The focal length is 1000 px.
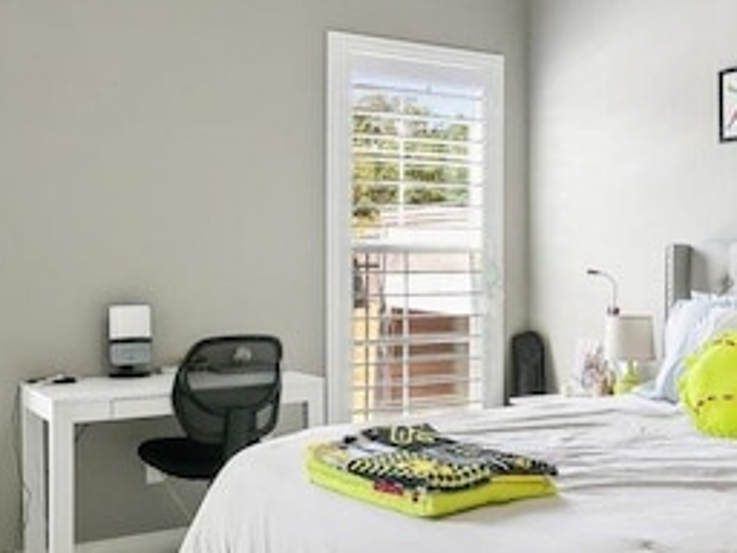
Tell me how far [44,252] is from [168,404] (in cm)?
75

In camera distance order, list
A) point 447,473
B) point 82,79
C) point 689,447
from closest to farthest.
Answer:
point 447,473, point 689,447, point 82,79

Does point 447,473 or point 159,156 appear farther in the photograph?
point 159,156

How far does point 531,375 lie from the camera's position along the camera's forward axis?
15.8 ft

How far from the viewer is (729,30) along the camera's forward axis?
12.8 ft

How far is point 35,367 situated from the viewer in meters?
3.66

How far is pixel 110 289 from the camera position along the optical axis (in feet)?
12.5

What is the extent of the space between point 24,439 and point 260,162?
142cm

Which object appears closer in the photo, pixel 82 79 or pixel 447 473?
pixel 447 473

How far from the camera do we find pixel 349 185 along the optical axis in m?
4.34

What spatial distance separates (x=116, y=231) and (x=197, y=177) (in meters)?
0.40

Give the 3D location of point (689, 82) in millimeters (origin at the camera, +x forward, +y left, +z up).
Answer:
(4086, -1314, 802)

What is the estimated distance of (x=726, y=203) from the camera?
394 cm

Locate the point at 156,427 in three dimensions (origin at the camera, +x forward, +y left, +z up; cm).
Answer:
(396, 84, -59)

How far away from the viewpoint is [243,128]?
4.08 meters

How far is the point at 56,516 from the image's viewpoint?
3.22m

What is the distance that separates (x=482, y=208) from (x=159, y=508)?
2.02 m

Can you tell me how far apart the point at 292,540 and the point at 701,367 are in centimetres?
144

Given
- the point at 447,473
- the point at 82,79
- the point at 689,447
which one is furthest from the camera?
the point at 82,79

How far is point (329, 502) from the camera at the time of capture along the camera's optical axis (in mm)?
2235

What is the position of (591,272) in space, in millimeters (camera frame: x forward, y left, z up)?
(4549, -1009, 26)

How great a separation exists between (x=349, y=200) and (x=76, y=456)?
1.55 m
